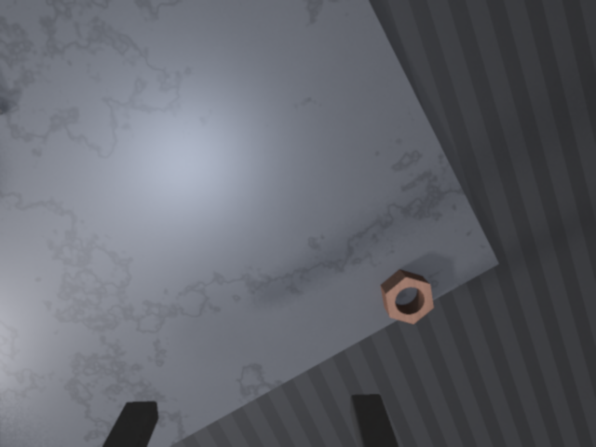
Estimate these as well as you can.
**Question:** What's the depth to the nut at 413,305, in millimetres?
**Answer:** Roughly 156 mm.

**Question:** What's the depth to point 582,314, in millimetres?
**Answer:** Roughly 168 mm.

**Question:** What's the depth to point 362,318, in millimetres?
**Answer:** Roughly 160 mm.

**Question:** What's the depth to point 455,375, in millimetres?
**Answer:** Roughly 172 mm.

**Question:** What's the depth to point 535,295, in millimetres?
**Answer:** Roughly 165 mm.

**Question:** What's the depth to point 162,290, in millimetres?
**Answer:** Roughly 153 mm.

